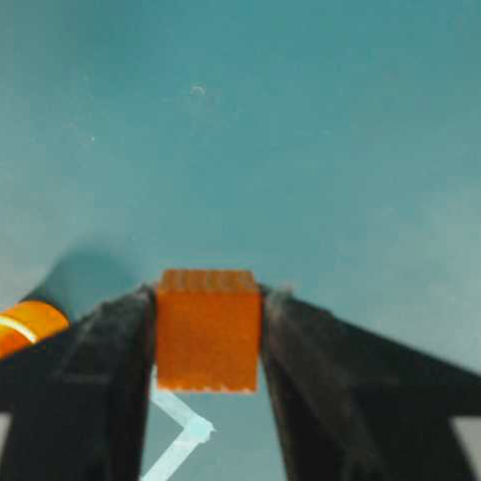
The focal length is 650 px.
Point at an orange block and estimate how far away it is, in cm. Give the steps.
Pixel: (208, 310)
Edge pixels: (207, 390), (209, 271)
Apparent size = √((209 − 207)² + (390 − 271)²) = 119 px
Actual size ≈ 2.6 cm
Distance from the camera = focal length × actual size ÷ apparent size = 650 × 2.6 ÷ 119 = 14.2 cm
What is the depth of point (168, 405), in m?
0.34
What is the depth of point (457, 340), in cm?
30.4
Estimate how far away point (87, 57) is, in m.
0.30
